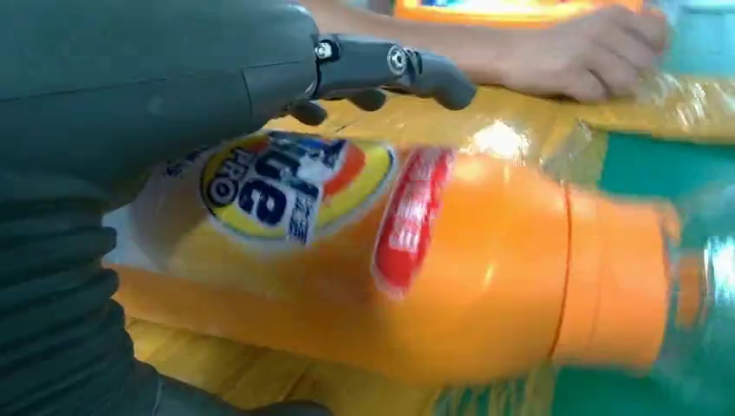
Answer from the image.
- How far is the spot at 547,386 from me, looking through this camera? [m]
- 0.126 metres.
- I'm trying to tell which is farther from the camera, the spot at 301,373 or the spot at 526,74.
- The spot at 526,74.
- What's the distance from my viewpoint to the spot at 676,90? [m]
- 0.281 metres.
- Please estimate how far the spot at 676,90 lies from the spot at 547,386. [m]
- 0.276 metres.
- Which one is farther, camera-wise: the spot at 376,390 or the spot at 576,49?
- The spot at 576,49.
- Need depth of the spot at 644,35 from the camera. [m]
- 0.274 metres.
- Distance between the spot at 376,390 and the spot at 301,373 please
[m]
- 0.028 metres.
